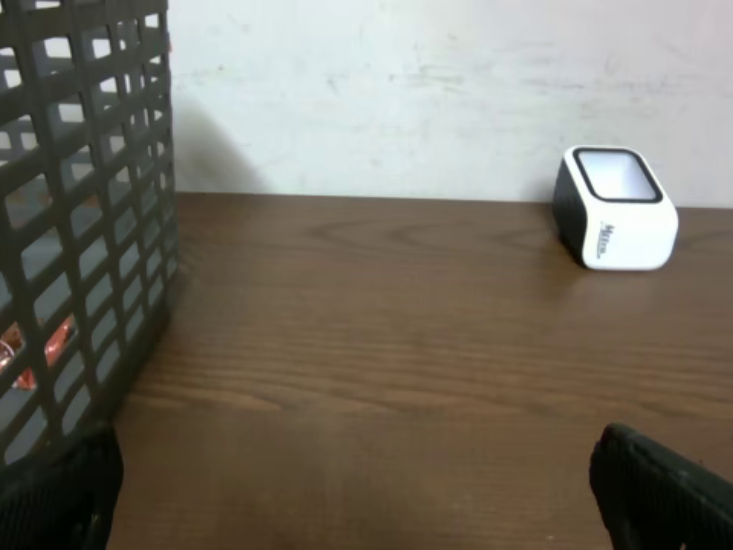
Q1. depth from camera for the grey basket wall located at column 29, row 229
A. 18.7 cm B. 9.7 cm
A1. A

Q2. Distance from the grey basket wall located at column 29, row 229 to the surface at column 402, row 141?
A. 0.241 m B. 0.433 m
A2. B

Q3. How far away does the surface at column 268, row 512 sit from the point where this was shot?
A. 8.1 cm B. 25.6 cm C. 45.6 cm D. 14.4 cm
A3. B

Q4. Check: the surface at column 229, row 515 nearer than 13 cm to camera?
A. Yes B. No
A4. B

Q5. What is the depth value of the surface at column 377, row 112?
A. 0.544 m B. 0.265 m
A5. A

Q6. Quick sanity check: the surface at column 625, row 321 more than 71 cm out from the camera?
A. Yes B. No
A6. B

